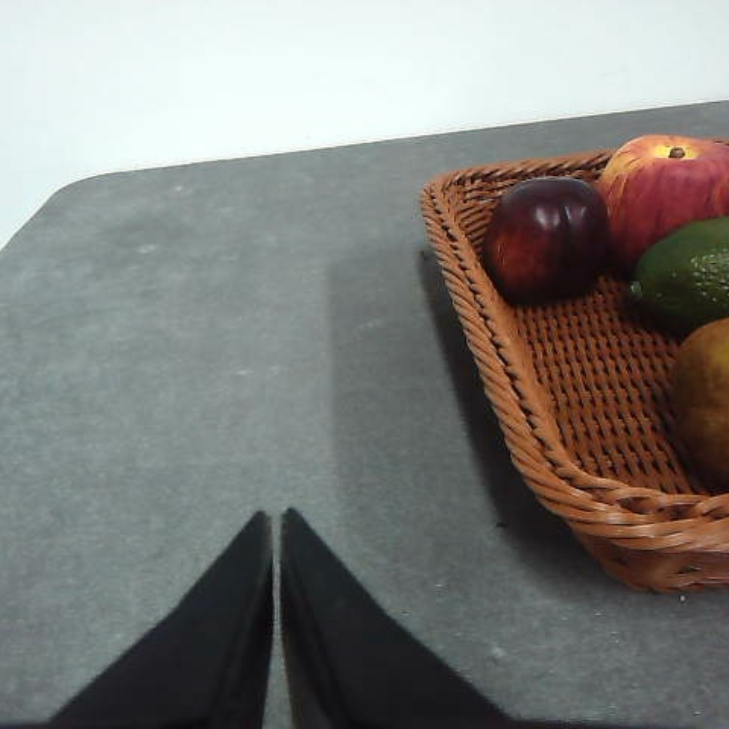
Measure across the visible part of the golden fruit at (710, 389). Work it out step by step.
Real size ≈ 5.7 cm
Edge pixels: (710, 324), (710, 480)
Size in pixels = 480 − 324 = 156 px
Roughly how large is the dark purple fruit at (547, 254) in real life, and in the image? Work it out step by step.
Real size ≈ 6.4 cm
Edge pixels: (535, 177), (555, 300)
Size in pixels = √((555 − 535)² + (300 − 177)²) = 125 px
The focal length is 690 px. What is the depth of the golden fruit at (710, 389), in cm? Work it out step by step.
Distance from the camera = focal length × real size ÷ size in pixels = 690 × 5.7 ÷ 156 = 25.2 cm
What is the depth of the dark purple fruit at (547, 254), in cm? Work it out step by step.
Distance from the camera = focal length × real size ÷ size in pixels = 690 × 6.4 ÷ 125 = 35.3 cm
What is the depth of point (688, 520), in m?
0.180
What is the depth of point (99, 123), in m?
0.690
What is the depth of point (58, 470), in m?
0.325
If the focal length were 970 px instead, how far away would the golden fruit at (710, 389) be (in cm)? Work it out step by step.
Distance from the camera = focal length × real size ÷ size in pixels = 970 × 5.7 ÷ 156 = 35.4 cm
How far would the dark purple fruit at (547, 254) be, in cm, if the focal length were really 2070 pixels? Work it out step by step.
Distance from the camera = focal length × real size ÷ size in pixels = 2070 × 6.4 ÷ 125 = 106.0 cm
